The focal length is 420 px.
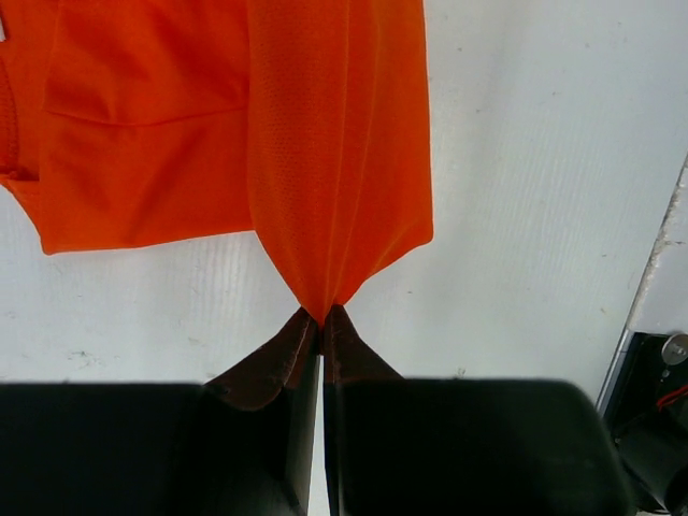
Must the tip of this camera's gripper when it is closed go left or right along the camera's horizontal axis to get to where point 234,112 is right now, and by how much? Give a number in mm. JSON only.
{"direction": "left", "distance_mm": 55}

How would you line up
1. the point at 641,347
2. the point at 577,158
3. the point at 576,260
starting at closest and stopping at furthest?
the point at 577,158, the point at 576,260, the point at 641,347

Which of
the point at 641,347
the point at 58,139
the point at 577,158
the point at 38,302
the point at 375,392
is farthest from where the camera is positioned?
the point at 641,347

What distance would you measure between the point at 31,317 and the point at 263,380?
0.260 metres

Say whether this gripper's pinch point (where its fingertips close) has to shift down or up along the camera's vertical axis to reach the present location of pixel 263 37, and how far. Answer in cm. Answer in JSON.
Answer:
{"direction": "up", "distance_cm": 9.6}

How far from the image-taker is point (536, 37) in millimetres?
265

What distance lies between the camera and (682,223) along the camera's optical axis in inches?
12.75

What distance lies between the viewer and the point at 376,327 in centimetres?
30.9

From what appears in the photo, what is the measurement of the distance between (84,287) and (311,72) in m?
0.214

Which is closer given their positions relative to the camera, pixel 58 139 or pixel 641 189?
pixel 58 139

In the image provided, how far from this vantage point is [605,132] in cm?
29.2

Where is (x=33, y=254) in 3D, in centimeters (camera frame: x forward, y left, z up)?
(25.5, 18.7, 0.6)

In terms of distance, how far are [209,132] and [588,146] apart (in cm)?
25.7

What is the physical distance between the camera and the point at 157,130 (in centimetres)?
24.1

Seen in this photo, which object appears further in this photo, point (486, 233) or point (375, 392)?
point (486, 233)

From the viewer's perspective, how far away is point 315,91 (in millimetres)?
138

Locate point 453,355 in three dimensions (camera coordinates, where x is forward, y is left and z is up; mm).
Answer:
(327, -89, -71)

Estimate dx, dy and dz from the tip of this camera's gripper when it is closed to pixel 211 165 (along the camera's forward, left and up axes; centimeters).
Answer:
(10.0, 7.1, 7.6)

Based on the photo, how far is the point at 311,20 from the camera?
0.458 feet

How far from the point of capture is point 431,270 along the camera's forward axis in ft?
0.991

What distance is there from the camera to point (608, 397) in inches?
1.31

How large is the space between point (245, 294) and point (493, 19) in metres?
0.236

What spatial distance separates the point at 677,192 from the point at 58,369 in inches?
18.30

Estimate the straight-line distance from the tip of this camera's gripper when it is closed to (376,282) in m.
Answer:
0.152

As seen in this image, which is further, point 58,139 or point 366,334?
point 366,334

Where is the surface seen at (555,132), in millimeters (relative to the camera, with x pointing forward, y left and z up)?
(286, -148, 91)
